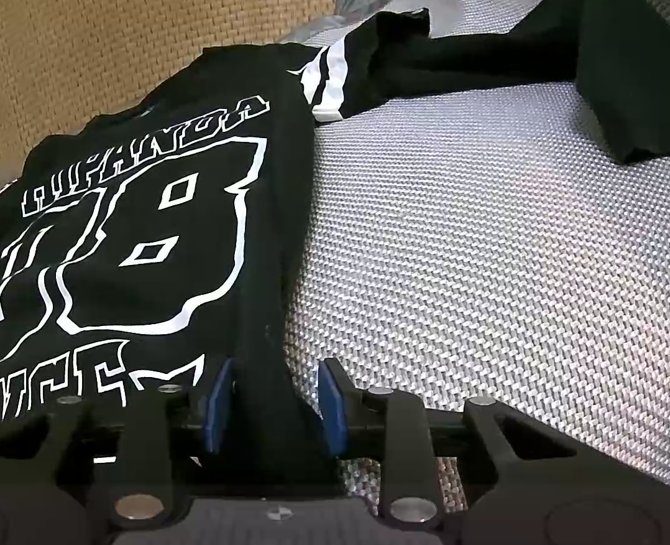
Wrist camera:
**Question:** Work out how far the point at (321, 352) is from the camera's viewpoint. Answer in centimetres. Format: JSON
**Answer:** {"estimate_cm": 18.0}

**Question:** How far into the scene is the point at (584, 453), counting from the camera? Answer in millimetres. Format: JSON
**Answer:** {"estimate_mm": 71}

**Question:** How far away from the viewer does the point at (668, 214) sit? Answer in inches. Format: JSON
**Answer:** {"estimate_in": 6.2}

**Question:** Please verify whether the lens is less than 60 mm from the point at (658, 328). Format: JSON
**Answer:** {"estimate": false}

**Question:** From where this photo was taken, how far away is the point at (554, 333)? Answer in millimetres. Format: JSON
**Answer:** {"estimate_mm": 150}

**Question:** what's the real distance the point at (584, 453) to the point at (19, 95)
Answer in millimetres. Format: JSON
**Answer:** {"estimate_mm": 766}

